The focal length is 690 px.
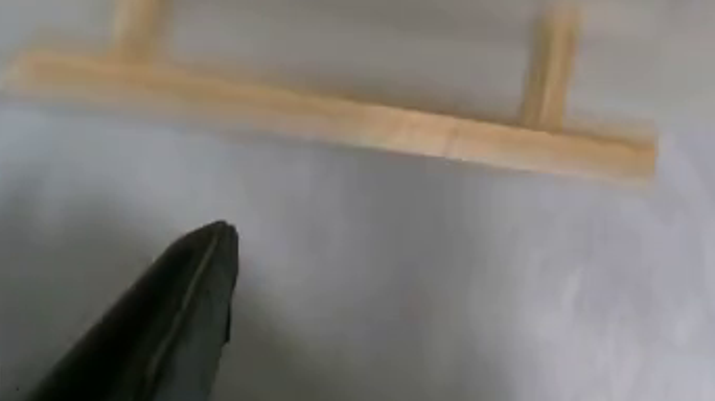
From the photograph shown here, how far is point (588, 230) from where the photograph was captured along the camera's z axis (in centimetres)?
54.6

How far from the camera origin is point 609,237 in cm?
54.3

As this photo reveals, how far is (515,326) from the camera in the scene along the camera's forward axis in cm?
55.6

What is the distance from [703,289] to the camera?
0.532m

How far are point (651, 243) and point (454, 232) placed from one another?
163 millimetres

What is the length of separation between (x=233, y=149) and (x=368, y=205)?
0.122 metres

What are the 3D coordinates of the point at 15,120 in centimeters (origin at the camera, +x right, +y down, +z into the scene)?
(-28.2, -6.5, 62.3)

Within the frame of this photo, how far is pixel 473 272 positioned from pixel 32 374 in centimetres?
39.3

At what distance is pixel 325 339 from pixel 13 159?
303 millimetres

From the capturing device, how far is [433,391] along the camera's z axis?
572 mm

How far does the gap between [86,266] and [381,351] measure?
0.855ft

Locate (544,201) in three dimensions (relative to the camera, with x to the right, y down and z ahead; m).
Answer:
(0.155, 0.001, 0.551)

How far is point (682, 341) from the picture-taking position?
53.4cm

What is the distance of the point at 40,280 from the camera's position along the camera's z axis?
620 mm

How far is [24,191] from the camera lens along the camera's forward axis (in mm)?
623

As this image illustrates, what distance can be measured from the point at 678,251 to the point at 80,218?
50.3cm

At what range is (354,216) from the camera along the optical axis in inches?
22.71

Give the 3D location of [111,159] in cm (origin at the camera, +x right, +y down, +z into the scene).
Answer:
(-20.2, -3.2, 61.1)
